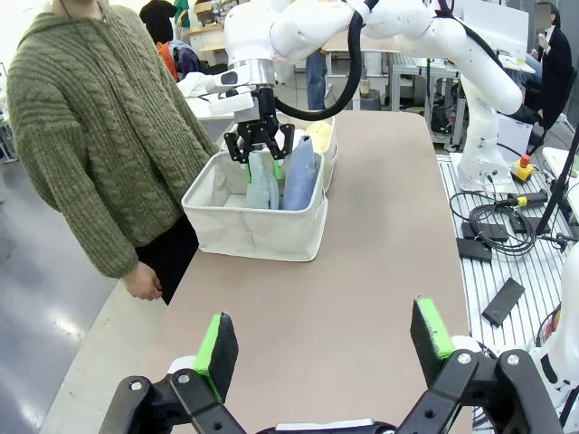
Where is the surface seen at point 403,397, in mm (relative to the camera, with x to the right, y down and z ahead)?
(204, 292, 474)

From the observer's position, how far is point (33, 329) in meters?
1.47

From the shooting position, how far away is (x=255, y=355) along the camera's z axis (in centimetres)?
54.2

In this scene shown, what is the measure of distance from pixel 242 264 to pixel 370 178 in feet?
1.61

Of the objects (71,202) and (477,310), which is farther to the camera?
(477,310)

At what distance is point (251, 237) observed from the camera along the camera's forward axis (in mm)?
695

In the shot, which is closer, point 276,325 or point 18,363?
point 276,325

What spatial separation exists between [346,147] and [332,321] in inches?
27.32

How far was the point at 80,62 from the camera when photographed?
477 mm

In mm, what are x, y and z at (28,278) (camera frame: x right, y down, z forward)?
(-1748, 378, 1761)

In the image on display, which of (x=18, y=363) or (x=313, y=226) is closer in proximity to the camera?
(x=313, y=226)

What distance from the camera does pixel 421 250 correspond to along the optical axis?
0.73 m

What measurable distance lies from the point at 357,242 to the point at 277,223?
22.1 cm

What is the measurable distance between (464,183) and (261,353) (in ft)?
3.25

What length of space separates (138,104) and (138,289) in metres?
0.38

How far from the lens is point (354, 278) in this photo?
0.67 metres

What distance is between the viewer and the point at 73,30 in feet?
1.49

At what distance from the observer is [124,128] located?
583mm

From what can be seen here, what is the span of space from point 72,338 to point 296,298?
1527 mm

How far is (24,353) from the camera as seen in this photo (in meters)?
1.34

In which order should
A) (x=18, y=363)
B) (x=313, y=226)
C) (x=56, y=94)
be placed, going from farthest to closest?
(x=18, y=363) > (x=313, y=226) > (x=56, y=94)

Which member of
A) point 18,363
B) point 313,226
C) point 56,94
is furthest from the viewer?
point 18,363

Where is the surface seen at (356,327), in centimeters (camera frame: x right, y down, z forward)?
(13.9, 19.4, 58.4)
